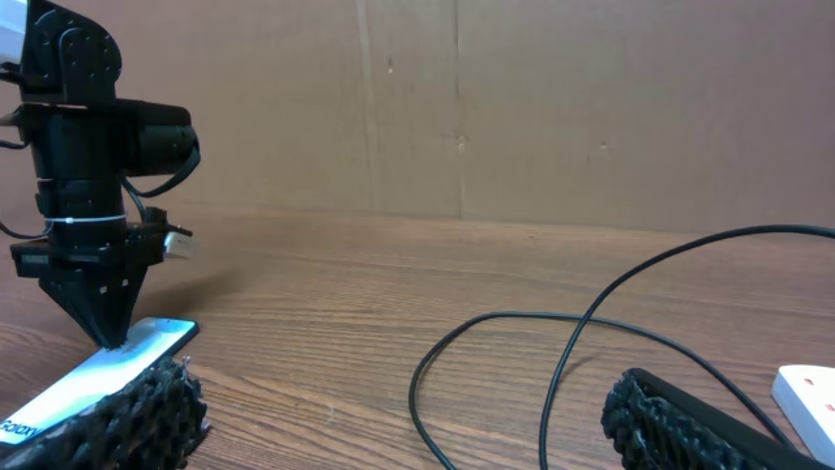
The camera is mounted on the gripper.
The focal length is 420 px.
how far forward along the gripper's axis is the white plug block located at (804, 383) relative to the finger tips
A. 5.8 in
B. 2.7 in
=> A
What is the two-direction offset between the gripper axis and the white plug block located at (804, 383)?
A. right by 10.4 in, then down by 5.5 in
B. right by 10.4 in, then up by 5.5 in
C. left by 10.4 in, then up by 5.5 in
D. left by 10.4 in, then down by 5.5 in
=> A
